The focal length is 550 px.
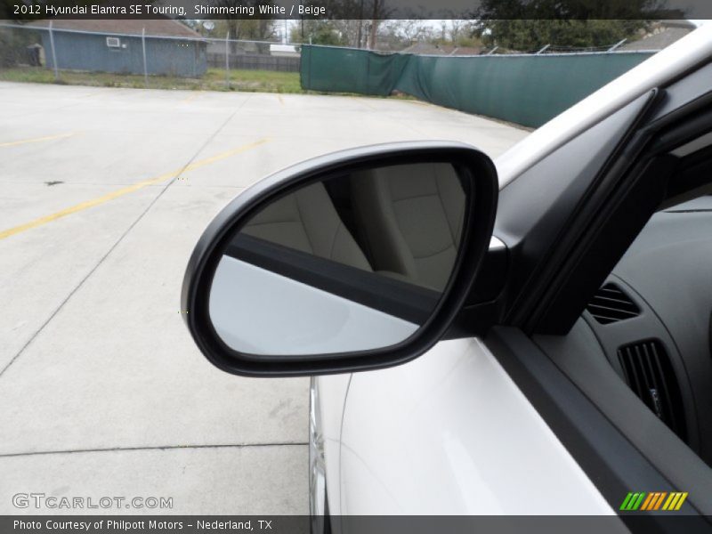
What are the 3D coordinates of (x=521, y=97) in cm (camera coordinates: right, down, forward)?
(494, -505, 1630)

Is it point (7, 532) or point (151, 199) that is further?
point (151, 199)

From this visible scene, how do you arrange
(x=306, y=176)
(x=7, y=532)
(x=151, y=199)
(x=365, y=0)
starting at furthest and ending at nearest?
1. (x=365, y=0)
2. (x=151, y=199)
3. (x=7, y=532)
4. (x=306, y=176)

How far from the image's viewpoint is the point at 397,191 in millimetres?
1046

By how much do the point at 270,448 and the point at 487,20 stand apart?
139 ft

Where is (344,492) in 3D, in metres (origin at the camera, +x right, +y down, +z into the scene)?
(-0.03, 0.56, 1.35)

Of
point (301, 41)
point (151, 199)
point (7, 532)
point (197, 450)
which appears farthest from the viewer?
point (301, 41)

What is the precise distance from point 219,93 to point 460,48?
1973 cm

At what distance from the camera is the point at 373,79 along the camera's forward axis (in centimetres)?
2769

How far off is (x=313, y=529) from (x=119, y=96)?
21.5 meters

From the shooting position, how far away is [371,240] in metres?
1.07

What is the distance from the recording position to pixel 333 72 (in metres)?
27.0

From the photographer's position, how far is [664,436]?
0.85 metres

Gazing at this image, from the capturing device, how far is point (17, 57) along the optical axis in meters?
26.6

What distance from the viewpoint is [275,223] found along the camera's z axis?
3.36 feet

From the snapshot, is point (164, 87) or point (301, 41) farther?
point (301, 41)

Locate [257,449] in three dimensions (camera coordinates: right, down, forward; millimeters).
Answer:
(-489, 910, 2721)

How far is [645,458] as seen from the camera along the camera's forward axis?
78 cm

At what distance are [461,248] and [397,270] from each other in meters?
0.13

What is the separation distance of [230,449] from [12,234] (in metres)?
3.88

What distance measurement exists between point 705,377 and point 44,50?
33856mm

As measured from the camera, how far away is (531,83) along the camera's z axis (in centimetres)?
1577

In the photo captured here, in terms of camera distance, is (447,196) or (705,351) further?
(705,351)
